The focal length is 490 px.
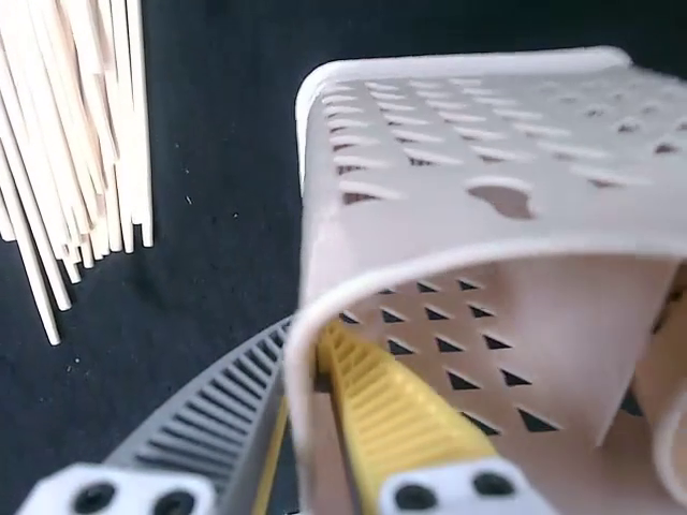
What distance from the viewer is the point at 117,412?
27.4cm

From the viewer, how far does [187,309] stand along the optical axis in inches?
10.07

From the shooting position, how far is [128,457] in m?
0.082

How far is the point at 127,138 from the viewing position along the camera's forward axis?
22.7 centimetres

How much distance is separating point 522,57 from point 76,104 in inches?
7.98

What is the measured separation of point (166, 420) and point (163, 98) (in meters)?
0.178

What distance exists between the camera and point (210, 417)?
92mm

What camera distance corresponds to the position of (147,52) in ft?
0.731

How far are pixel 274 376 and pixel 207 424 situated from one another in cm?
1.9

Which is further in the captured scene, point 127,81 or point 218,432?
point 127,81

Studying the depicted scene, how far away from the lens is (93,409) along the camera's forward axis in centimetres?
27.4

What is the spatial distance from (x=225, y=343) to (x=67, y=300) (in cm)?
8.4

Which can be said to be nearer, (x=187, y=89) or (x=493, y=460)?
(x=493, y=460)

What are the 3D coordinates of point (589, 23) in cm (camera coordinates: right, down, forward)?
(11.3, -10.0, 21.5)

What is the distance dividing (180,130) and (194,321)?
3.85 inches

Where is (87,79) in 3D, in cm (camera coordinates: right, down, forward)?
(-11.2, -7.8, 22.4)

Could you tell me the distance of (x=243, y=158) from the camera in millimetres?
233

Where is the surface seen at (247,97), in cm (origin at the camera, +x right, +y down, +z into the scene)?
(-3.9, -7.1, 22.6)

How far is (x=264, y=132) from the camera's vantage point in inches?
9.04

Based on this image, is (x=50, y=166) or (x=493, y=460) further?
(x=50, y=166)
